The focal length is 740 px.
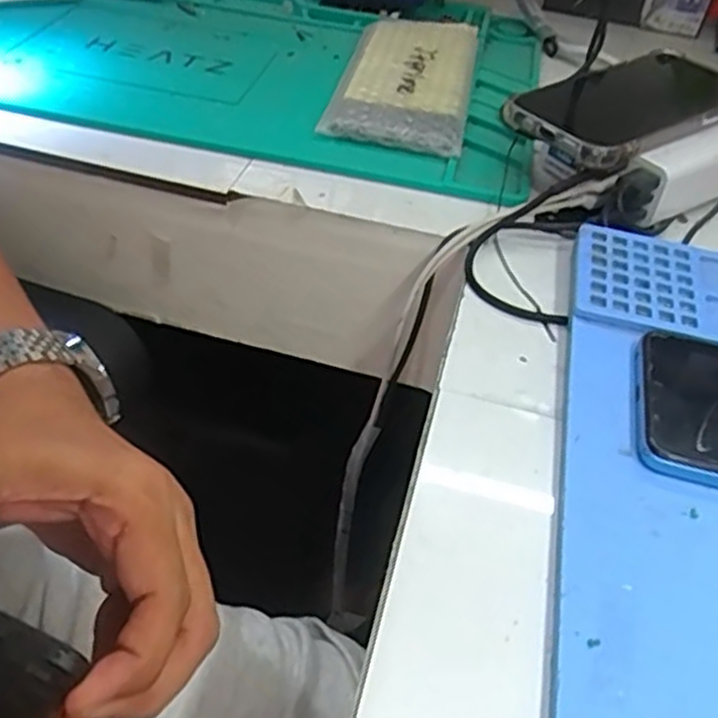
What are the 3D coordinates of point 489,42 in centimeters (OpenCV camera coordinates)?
(10.7, -26.0, 60.5)

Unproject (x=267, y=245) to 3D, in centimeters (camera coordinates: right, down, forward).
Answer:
(-5.3, -6.6, 42.7)

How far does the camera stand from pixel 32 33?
1.779 feet

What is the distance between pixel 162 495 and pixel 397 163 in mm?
256

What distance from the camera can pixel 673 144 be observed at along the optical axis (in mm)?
408

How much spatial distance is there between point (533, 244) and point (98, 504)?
25.9 cm

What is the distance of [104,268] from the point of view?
47.5 centimetres

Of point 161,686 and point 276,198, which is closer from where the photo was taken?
point 161,686

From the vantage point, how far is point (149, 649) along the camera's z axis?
244 mm

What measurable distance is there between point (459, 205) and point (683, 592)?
0.795 feet

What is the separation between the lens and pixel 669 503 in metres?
0.277

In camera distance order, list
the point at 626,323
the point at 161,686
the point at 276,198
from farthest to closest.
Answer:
the point at 276,198 → the point at 626,323 → the point at 161,686

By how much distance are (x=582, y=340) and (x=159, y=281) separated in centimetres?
26.9

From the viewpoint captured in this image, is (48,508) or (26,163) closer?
(48,508)

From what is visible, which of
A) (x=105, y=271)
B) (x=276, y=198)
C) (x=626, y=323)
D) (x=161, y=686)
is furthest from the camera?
(x=105, y=271)

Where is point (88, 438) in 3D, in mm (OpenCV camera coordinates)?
(-106, 31, 290)

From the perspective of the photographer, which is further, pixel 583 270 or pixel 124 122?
pixel 124 122

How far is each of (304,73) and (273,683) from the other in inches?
16.05

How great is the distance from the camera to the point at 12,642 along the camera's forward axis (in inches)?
9.15

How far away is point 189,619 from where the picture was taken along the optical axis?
0.878 feet

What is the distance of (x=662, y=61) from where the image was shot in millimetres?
720

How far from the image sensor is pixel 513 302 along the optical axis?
36.7 centimetres

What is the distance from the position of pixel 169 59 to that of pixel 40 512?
1.218 ft
